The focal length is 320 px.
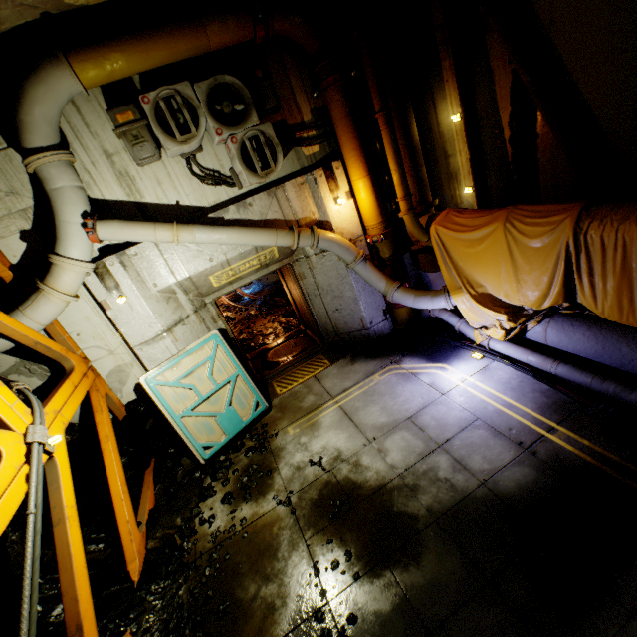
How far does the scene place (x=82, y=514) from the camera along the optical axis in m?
5.11

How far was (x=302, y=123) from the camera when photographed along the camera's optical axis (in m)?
6.29

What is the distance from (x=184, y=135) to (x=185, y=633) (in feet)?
22.1

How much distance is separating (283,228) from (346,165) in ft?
6.18

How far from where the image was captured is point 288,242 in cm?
614

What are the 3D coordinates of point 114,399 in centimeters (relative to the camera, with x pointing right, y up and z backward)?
(-393, -157, -616)

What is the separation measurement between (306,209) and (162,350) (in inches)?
155

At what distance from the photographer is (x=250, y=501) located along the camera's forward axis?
5.00 metres

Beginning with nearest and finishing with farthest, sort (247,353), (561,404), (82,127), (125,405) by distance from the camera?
(561,404) < (82,127) < (125,405) < (247,353)

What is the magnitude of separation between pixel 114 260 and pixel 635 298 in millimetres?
7454

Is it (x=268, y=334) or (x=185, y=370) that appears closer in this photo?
(x=185, y=370)

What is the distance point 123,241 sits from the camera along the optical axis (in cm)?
571

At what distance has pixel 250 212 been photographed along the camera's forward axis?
6086 millimetres

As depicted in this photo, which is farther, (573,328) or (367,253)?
(367,253)

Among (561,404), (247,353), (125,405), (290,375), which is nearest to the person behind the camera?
(561,404)

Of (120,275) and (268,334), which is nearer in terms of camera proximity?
(120,275)

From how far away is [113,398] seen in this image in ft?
20.1

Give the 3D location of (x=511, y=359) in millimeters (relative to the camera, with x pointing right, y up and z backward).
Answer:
(3316, -711, -5484)

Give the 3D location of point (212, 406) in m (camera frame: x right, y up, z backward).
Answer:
(-2.05, -1.70, -6.16)

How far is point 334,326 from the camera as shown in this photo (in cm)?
784

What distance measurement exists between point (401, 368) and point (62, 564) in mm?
5646

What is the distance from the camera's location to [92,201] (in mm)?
5391

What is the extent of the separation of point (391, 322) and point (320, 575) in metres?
5.33
